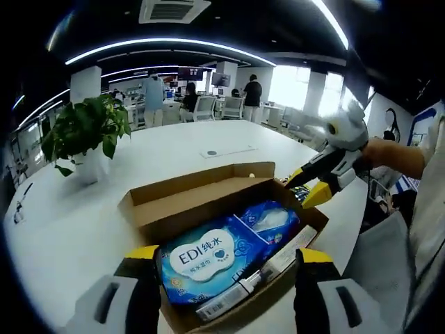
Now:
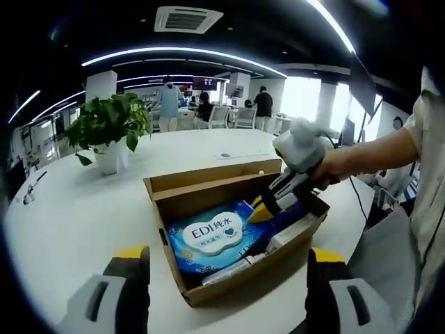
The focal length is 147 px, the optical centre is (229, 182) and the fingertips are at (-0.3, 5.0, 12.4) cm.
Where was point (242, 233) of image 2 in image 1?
[234, 254]
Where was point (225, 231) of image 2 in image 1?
[215, 254]
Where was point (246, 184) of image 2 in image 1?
[235, 196]
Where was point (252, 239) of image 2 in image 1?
[245, 262]
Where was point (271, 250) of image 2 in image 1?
[266, 272]
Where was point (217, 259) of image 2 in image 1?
[210, 286]
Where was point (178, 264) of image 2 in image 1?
[168, 296]
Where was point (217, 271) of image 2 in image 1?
[210, 299]
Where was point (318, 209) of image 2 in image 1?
[315, 221]
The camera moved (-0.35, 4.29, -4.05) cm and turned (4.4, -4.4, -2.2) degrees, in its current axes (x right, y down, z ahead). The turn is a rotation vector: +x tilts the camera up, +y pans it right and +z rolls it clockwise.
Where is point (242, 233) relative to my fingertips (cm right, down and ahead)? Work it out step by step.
Same point in image 1: (234, 254)
Lens distortion: too large to triangulate
Depth ≈ 23.9 cm
Right of the camera ≈ 2.2 cm
Down from the camera ≈ 8.8 cm
From the fingertips = (right, down, depth) - fingertips = (2.2, 8.8, 23.9) - (-0.3, 5.0, 12.4) = (2.5, 3.8, 11.5) cm
Between the fingers? no
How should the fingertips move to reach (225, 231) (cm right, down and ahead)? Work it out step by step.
Same point in image 1: (215, 254)
Lens distortion: too large to triangulate
Depth ≈ 24.0 cm
Right of the camera ≈ -0.7 cm
Down from the camera ≈ 8.4 cm
From the fingertips = (right, down, depth) - fingertips = (-0.7, 8.4, 24.0) - (-0.3, 5.0, 12.4) = (-0.4, 3.4, 11.6) cm
Between the fingers? no
